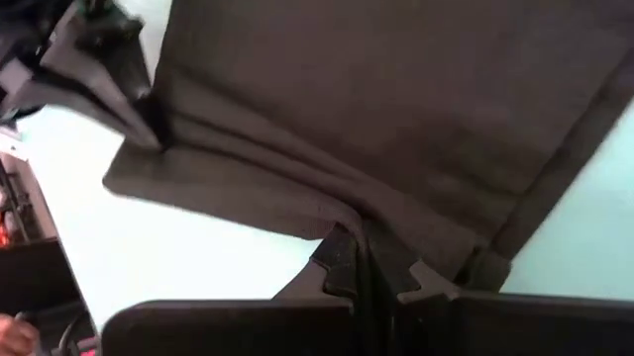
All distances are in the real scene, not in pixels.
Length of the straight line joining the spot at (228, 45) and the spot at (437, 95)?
109 mm
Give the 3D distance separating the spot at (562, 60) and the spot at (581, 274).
64 mm
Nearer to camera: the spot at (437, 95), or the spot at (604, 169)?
The spot at (604, 169)
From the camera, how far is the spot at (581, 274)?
93 mm
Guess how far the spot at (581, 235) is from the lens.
93 mm
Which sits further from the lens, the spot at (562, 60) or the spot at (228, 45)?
The spot at (228, 45)
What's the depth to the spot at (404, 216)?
114 mm
